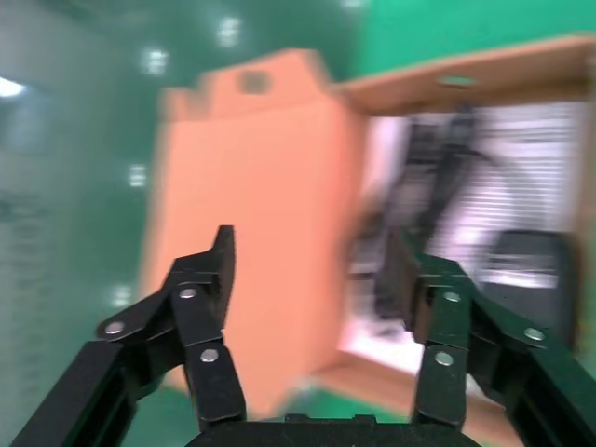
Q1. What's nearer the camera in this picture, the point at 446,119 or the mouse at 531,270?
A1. the mouse at 531,270

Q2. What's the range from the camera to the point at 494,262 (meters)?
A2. 0.284 m

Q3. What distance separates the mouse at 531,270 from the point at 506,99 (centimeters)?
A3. 12.3 cm

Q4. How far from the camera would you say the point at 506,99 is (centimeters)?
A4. 29.3 cm

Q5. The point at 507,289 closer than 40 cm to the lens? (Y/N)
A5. Y

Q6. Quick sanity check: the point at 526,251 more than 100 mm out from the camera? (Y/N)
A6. Y

